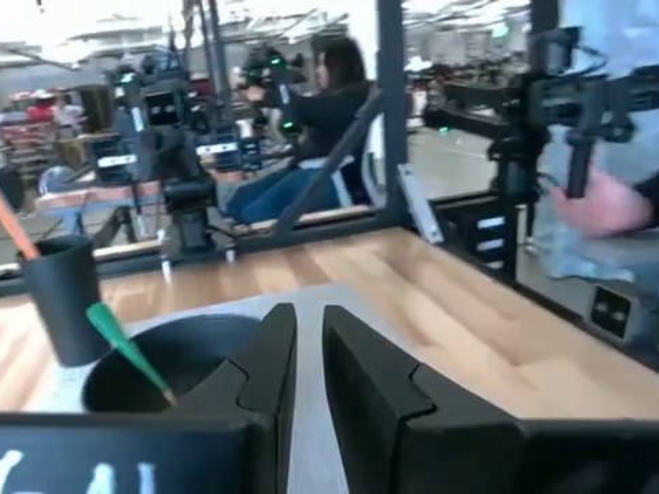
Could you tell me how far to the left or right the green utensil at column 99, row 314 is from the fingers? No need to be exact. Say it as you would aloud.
Sixteen centimetres left.
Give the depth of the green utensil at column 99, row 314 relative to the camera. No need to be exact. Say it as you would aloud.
Thirty-seven centimetres.
